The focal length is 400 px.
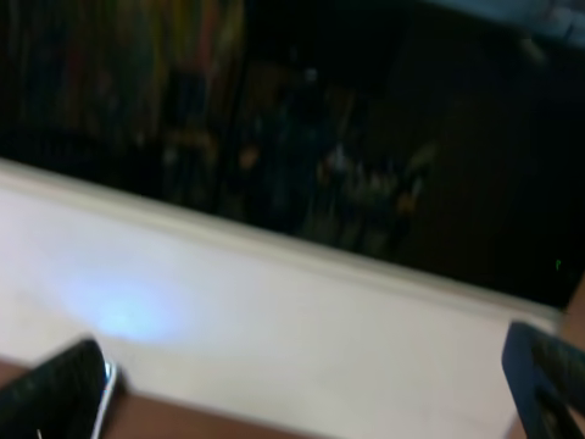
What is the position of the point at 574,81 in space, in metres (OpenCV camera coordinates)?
(0.440, -0.216, 0.608)

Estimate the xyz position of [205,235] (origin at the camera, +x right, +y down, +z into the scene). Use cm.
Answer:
(-14.7, 2.8, 67.0)

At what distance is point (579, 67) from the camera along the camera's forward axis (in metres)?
0.601

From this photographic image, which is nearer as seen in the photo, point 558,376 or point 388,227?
point 558,376

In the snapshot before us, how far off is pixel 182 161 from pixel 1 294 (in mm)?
418

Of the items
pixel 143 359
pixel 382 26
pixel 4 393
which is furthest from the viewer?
pixel 143 359

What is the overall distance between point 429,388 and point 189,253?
524 mm

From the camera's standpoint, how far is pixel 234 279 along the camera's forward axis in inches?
27.22

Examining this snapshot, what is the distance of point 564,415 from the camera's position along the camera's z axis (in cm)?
8.0

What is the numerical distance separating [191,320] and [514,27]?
0.710 metres

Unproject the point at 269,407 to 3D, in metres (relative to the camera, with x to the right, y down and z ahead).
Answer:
(-0.045, 0.374, 0.784)

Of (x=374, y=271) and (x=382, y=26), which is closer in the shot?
(x=382, y=26)

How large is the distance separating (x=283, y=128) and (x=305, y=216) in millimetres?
158

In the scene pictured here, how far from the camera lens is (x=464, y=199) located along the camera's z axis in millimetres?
686

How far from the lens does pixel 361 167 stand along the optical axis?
0.675m

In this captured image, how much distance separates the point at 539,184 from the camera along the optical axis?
66.9 cm

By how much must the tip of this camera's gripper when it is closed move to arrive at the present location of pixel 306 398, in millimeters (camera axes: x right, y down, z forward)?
(27, 316, 680)

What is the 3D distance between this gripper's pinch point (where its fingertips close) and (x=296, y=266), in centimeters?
58.9

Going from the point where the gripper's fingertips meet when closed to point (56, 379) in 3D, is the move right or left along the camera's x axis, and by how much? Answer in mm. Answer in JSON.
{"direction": "left", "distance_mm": 46}

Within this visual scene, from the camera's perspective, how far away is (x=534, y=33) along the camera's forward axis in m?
0.584

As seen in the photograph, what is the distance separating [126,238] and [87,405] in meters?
0.628

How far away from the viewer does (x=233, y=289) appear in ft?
2.289

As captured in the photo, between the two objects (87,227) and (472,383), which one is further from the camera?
(472,383)

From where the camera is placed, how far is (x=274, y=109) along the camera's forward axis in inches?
25.44

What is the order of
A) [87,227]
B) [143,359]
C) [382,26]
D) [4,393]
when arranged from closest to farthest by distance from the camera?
1. [4,393]
2. [382,26]
3. [87,227]
4. [143,359]

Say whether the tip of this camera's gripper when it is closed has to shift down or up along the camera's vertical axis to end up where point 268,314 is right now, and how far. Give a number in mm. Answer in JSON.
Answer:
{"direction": "down", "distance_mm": 135}

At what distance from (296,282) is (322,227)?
108 mm
